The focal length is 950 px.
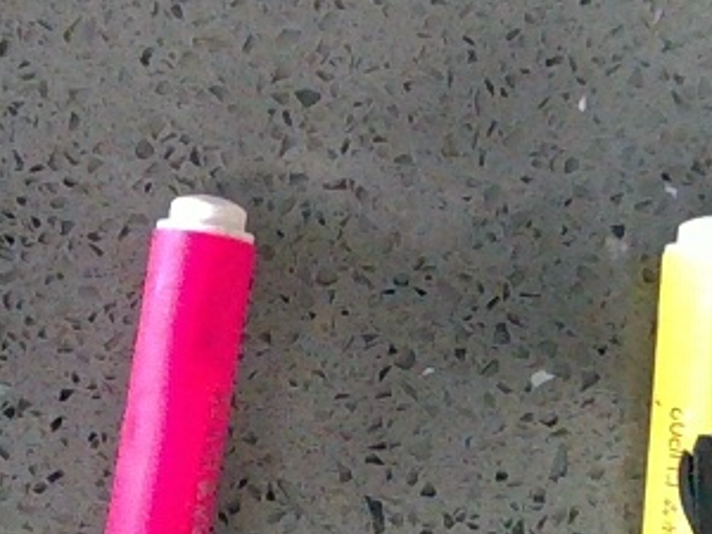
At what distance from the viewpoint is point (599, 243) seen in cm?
15.1

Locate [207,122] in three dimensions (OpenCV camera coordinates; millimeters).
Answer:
(-23, -23, 147)

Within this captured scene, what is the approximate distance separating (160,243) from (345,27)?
0.150 ft

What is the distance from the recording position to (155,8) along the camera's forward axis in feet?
0.482

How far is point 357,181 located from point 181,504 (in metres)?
0.055

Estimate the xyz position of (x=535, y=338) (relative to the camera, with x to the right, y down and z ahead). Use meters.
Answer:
(0.026, 0.011, 0.149)

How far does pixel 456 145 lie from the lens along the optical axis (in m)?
0.150

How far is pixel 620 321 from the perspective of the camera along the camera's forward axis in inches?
5.94

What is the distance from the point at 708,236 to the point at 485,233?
0.031m

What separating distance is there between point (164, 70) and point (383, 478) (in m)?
0.072

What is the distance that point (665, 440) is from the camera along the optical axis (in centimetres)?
14.4

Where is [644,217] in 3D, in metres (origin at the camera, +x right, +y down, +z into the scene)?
(0.043, -0.008, 0.152)

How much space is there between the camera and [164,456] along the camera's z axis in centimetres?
13.2

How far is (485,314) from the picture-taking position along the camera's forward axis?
149mm

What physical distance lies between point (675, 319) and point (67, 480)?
9.3 cm

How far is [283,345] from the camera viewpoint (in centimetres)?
14.5

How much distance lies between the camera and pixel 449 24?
0.151 metres

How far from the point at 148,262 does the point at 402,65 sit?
0.165 feet
